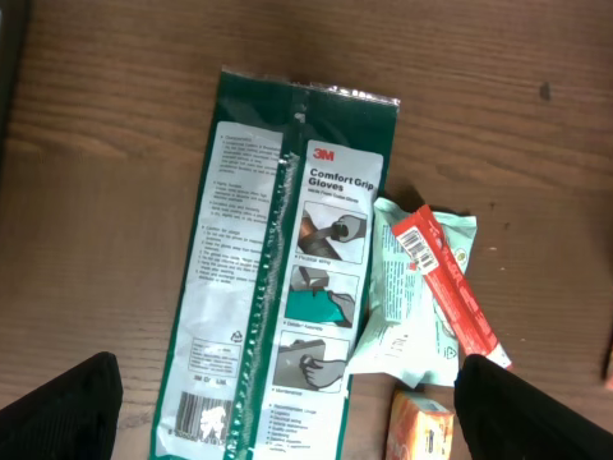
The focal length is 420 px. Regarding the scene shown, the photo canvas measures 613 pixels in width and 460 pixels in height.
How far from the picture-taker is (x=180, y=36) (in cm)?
31.6

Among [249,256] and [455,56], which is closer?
[249,256]

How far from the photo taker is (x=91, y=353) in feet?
0.94

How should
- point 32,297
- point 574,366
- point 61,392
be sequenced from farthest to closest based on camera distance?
point 574,366
point 32,297
point 61,392

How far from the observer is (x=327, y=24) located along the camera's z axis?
33.4 cm

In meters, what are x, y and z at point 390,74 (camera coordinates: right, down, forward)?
(0.067, -0.125, 0.338)

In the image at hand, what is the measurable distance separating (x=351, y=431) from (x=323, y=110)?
0.796ft

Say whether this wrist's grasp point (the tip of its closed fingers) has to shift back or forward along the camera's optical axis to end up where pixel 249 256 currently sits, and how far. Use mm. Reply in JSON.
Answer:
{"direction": "forward", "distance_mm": 201}

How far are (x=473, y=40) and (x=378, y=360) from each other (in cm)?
27.2

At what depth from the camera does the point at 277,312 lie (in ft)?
0.97

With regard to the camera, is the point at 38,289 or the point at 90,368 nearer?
the point at 90,368

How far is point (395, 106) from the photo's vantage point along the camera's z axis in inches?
13.02

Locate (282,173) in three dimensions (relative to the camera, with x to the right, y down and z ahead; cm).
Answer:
(-1.8, -4.2, 30.5)

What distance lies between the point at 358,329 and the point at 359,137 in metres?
0.14

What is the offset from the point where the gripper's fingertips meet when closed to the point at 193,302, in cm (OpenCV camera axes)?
(-7.4, 1.7, 19.4)

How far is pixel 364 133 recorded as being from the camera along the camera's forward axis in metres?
0.32

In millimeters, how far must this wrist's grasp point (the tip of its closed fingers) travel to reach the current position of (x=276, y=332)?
203

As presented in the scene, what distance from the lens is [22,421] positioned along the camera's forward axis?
0.07 m

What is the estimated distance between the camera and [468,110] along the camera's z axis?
345mm

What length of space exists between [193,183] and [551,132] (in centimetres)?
29.6

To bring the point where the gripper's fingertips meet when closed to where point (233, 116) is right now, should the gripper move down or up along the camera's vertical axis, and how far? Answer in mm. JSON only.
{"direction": "up", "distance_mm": 119}

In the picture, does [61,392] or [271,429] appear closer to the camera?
[61,392]

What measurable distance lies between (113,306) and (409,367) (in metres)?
0.22

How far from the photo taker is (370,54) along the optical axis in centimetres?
33.7

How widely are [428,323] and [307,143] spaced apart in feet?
0.51

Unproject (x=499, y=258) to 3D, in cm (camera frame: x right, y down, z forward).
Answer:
(15.5, 2.3, 33.9)

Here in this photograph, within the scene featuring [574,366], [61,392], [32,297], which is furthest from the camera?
[574,366]
